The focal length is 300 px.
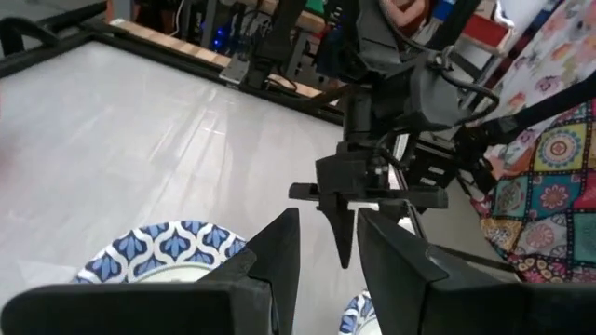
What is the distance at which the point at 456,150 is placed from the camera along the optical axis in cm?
88.9

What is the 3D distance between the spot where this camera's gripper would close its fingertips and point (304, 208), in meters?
0.380

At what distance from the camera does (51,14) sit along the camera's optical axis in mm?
2687

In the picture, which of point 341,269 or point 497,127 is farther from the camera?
point 497,127

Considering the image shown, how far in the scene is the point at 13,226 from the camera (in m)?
0.301

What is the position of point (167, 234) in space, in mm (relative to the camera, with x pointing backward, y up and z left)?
(-289, -62, 129)

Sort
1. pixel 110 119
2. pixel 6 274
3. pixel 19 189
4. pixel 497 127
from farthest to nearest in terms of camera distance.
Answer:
1. pixel 497 127
2. pixel 110 119
3. pixel 19 189
4. pixel 6 274

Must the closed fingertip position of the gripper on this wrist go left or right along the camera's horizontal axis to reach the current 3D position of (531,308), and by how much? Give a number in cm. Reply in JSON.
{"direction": "right", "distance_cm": 1.7}

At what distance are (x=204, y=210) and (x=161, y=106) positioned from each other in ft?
0.918

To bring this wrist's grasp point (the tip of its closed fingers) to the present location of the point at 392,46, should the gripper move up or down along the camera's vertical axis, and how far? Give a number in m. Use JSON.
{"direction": "up", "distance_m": 0.162}

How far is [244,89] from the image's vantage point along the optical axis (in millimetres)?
742

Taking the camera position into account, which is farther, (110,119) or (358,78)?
(110,119)

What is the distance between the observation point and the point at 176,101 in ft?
2.008

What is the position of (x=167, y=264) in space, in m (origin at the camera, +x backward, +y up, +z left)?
(-0.295, -0.092, 0.132)

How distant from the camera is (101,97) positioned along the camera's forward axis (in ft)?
1.740

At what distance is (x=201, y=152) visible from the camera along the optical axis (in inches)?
20.08

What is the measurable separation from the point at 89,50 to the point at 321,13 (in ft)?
5.387

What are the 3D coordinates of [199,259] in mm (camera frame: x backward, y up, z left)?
(-308, -91, 104)

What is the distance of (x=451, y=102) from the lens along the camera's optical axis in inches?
11.41

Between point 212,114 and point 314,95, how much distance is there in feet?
1.108

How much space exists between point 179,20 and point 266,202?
2.805 m

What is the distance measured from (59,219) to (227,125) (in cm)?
34.1

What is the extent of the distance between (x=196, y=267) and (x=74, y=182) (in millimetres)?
202

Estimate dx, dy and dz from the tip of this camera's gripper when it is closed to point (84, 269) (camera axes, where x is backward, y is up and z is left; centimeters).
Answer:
(-12.9, -6.0, 18.3)

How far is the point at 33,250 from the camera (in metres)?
0.289

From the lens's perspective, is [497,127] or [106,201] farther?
[497,127]

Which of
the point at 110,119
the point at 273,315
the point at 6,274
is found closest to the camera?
the point at 273,315
